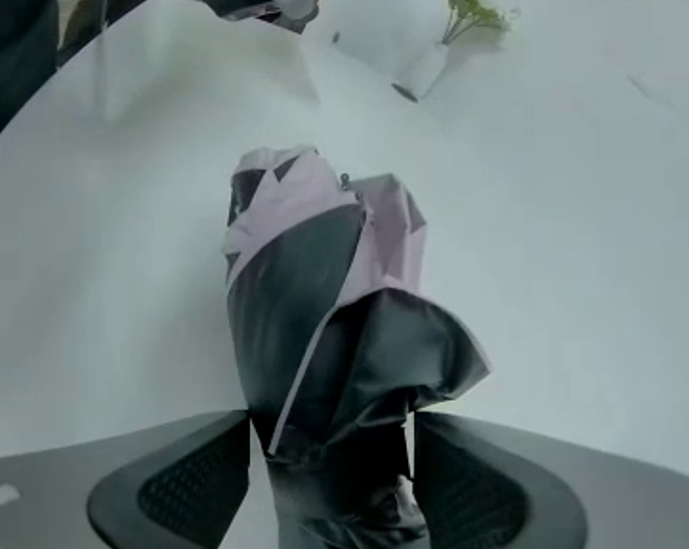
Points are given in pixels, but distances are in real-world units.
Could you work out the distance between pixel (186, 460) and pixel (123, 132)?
0.230 m

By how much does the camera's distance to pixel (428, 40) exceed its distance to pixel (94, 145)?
0.478 m

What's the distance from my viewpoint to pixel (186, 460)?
0.065 m

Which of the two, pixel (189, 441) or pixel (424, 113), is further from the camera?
pixel (424, 113)

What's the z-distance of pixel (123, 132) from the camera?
0.172 m

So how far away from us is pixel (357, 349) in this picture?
0.088 m

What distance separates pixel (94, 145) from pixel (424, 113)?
0.549 m

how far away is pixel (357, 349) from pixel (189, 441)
0.060 m

